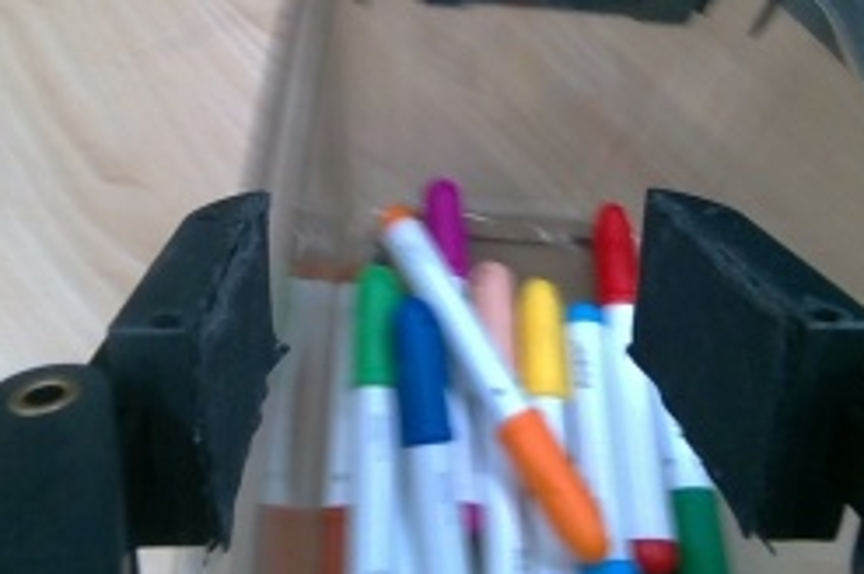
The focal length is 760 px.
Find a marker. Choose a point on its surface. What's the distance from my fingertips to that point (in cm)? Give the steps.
Where the fingertips would meet: pixel (450, 237), depth ~ 11.2 cm
Marker: pixel (536, 460), depth ~ 23.3 cm
Ahead = object depth - fingertip depth = 23.3 - 11.2 = 12.1 cm
Right of the fingertips ~ 3.6 cm
Down from the fingertips ~ 7.6 cm
Straight-line distance = sqrt(ahead**2 + right**2 + down**2) = sqrt(12.1**2 + 3.6**2 + 7.6**2) = 14.7 cm
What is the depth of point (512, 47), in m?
0.263
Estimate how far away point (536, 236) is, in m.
0.318
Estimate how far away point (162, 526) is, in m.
0.073
